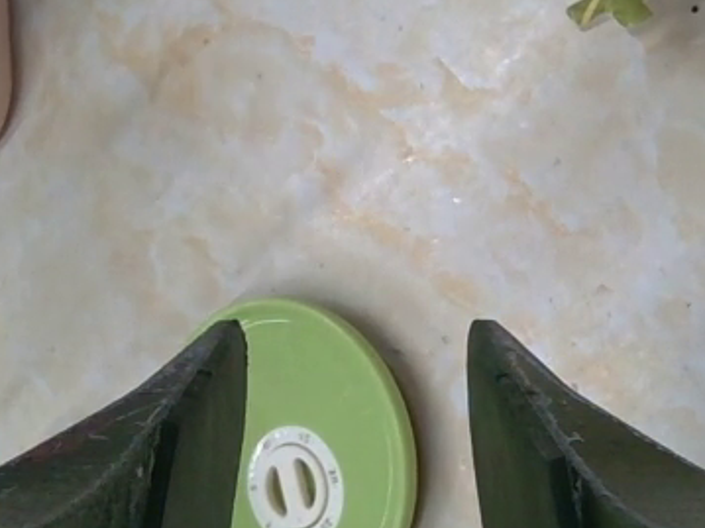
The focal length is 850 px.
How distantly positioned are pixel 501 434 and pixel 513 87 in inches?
7.25

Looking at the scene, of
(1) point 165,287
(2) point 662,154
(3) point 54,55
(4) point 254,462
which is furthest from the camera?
(3) point 54,55

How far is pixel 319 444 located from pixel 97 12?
0.23m

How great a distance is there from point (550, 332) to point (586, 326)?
0.01m

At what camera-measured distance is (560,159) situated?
26.5cm

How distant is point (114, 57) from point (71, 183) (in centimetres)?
6.2

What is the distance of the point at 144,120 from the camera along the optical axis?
37.0cm

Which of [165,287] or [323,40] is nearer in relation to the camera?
[323,40]

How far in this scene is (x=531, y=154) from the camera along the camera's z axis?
0.886 ft

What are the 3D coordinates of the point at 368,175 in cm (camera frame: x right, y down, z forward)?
(0.6, -3.2, 30.5)

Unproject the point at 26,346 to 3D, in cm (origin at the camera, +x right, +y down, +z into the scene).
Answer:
(-15.4, 3.9, 40.9)

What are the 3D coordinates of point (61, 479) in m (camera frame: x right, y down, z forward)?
(-0.027, 0.020, 0.081)

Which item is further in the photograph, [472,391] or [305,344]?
[305,344]

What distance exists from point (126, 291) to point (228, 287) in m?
0.06

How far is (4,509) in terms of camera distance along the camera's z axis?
7.2cm

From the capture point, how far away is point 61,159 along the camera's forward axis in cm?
40.1

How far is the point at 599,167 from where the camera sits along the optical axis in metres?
0.26

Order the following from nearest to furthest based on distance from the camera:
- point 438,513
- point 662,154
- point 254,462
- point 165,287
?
point 662,154
point 438,513
point 254,462
point 165,287

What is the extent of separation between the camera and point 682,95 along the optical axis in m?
0.24

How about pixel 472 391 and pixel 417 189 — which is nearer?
pixel 472 391

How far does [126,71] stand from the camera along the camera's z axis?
37.8 cm

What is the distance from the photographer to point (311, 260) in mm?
318

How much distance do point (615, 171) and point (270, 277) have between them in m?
0.14
